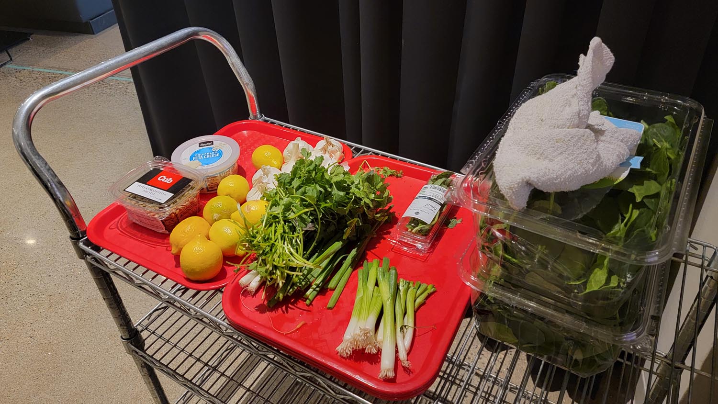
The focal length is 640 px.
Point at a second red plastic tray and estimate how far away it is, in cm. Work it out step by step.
Position in the image: (336, 319)
Endpoints: (282, 349), (472, 235)
Span in the image = √((472 − 282)² + (349 − 235)²) = 222 px
Physical span ≈ 33.1 cm
Depth = focal length × physical span / span in the image = 640 × 33.1 / 222 = 95.4 cm
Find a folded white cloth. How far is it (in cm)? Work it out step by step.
Position in the image: (562, 136)
Endpoints: (508, 199), (614, 59)
Span in the image = √((614 − 508)² + (199 − 59)²) = 176 px
Physical span ≈ 20.4 cm
Depth = focal length × physical span / span in the image = 640 × 20.4 / 176 = 74.2 cm
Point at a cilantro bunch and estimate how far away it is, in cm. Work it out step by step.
Position in the image: (317, 226)
Endpoints: (263, 280), (384, 167)
Span in the image = √((384 − 263)² + (280 − 167)²) = 166 px
Physical span ≈ 26.6 cm
Depth = focal length × physical span / span in the image = 640 × 26.6 / 166 = 102.6 cm
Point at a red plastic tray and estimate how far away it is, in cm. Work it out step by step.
Position in the image: (158, 243)
Endpoints: (123, 256), (291, 129)
Span in the image = √((291 − 123)² + (256 − 129)²) = 211 px
Physical span ≈ 37.0 cm
Depth = focal length × physical span / span in the image = 640 × 37.0 / 211 = 112.2 cm
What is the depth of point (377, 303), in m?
0.941
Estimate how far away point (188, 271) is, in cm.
99.5
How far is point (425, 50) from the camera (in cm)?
141.1
